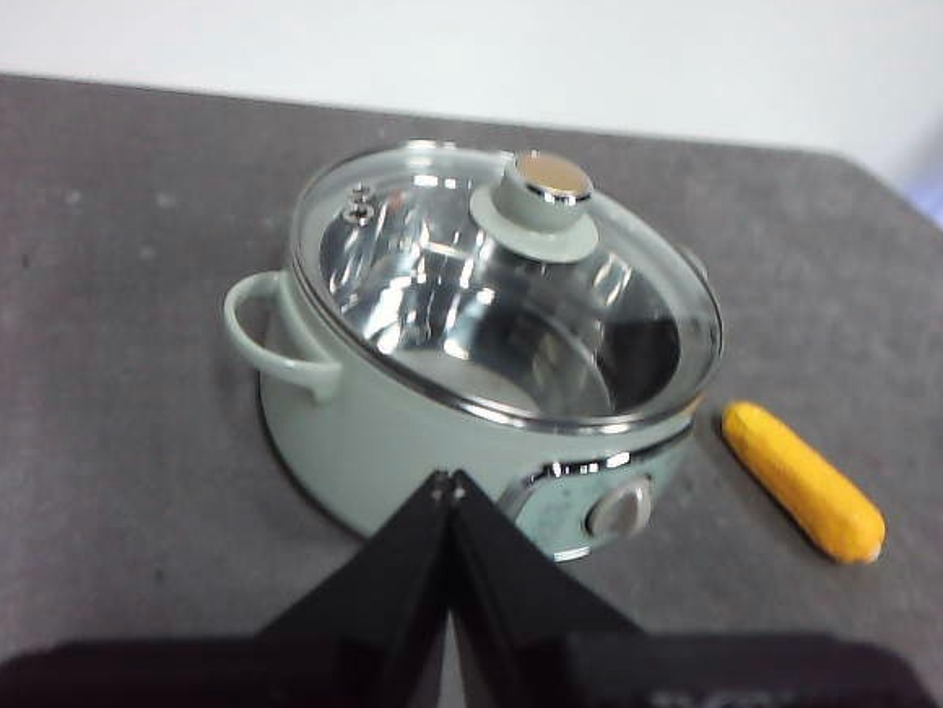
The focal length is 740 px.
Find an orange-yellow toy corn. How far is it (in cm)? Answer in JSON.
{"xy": [838, 516], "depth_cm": 47.1}
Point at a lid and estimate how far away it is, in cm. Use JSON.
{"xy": [420, 287], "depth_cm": 49.3}
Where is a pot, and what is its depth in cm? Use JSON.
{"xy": [480, 319], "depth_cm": 51.5}
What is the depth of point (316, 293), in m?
0.338
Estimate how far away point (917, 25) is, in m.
0.952
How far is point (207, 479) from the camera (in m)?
0.413
